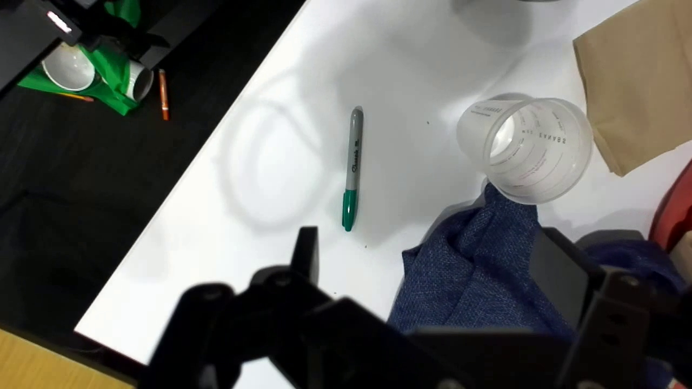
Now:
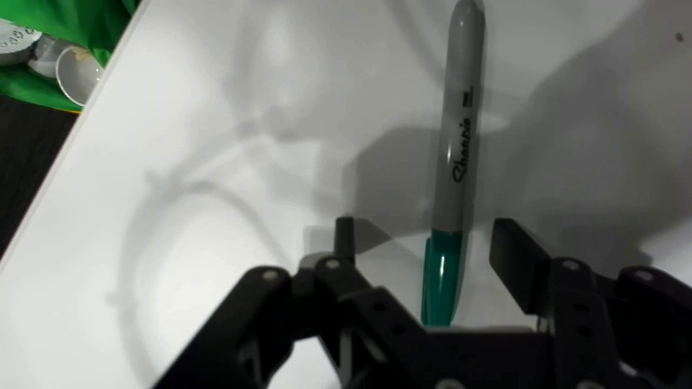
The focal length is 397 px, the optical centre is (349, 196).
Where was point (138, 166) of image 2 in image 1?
[227, 163]
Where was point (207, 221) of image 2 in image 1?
[254, 185]
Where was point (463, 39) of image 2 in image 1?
[352, 121]
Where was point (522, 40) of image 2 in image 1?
[372, 121]
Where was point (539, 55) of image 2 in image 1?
[378, 126]
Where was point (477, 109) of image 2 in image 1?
[357, 144]
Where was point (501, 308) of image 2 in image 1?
[368, 217]
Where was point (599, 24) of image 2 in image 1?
[397, 117]
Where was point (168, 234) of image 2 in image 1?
[237, 190]
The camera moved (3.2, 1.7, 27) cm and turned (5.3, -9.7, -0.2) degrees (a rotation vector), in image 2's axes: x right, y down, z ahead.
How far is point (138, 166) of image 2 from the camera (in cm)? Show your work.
In image 1: (227, 163)
Lens distortion: small
Corrected for the turn = (227, 163) rotated by (-5.3, 9.7, 0.2) degrees = (298, 200)
Disparity in x = 298 - 138 = 160 px
Pixels from centre = 298 - 349 = -51 px
Depth = (focal length × move right - pixels from centre × move ahead) / disparity = (397 × 3.2 - (-51) × 27) / 160 = (1270.4 - (-1377)) / 160 = 2647.4 / 160 = 16.5 cm
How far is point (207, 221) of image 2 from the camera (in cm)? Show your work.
In image 1: (254, 185)
Lens distortion: small
Corrected for the turn = (254, 185) rotated by (-5.3, 9.7, 0.2) degrees = (323, 221)
Disparity in x = 323 - 207 = 116 px
Pixels from centre = 323 - 349 = -26 px
Depth = (focal length × move right - pixels from centre × move ahead) / disparity = (397 × 3.2 - (-26) × 27) / 116 = (1270.4 - (-702)) / 116 = 1972.4 / 116 = 17.0 cm
